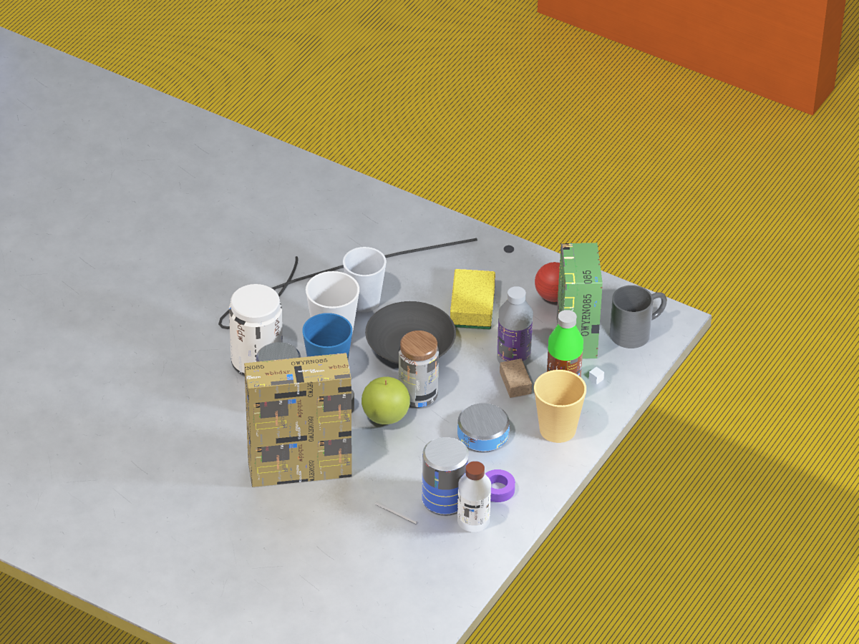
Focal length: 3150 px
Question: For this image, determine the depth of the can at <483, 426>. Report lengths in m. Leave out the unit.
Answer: 5.17

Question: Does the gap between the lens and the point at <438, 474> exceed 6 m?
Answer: no

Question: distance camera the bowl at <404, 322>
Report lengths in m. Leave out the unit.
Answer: 5.38

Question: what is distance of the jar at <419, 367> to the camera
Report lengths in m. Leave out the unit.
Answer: 5.18

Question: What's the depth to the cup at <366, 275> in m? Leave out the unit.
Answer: 5.34

